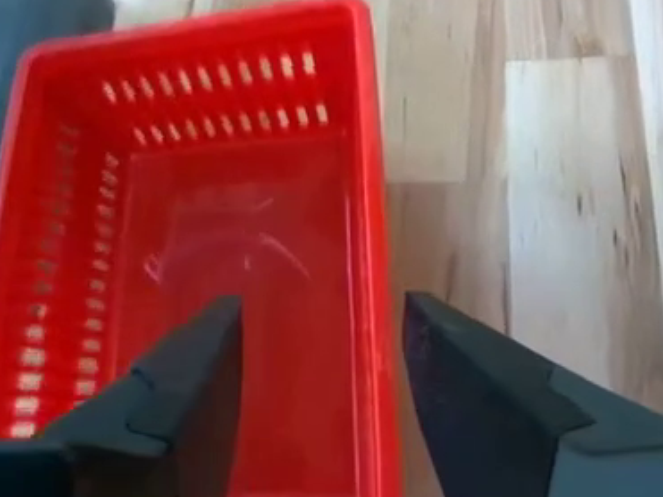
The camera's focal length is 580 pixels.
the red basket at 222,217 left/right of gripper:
left
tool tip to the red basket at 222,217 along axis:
106mm
